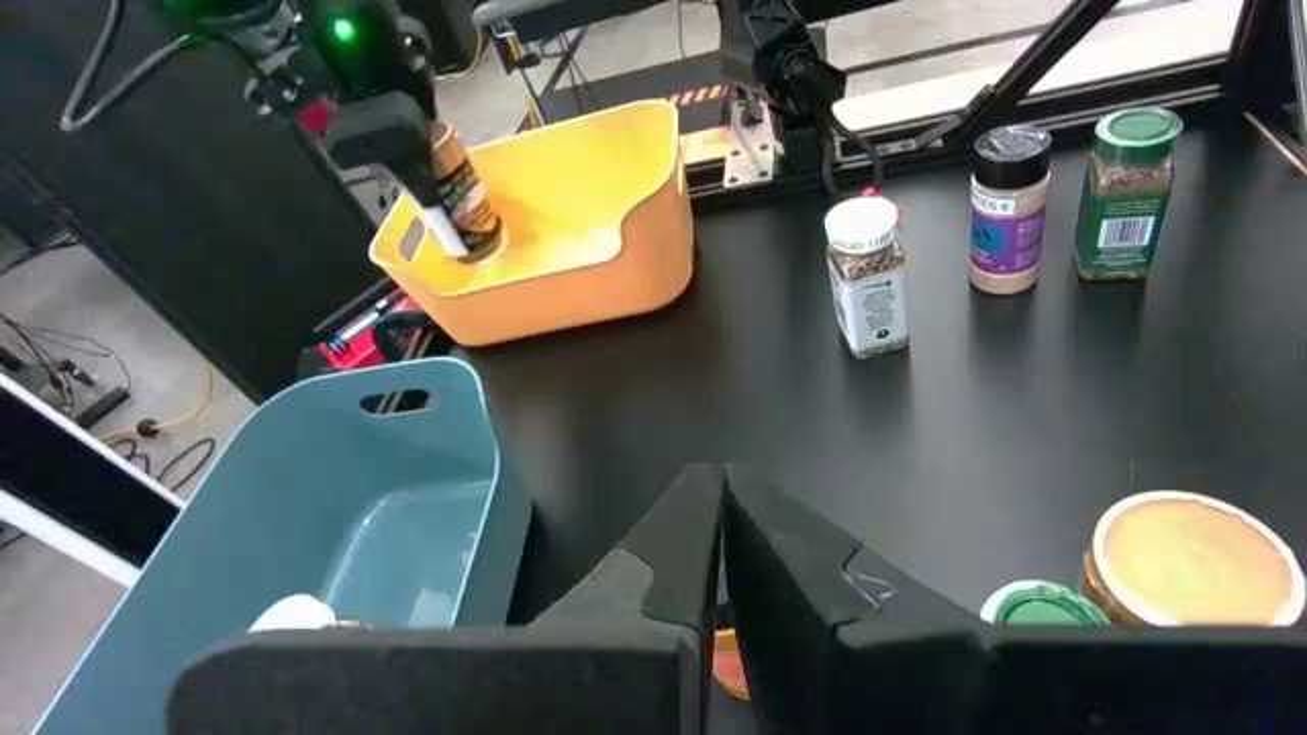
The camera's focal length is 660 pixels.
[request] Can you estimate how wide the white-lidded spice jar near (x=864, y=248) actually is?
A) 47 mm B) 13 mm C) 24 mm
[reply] A
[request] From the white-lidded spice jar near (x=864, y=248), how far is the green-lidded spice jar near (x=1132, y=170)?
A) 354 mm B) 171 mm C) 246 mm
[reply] B
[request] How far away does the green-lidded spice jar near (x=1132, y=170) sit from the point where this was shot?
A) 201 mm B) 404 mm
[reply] B
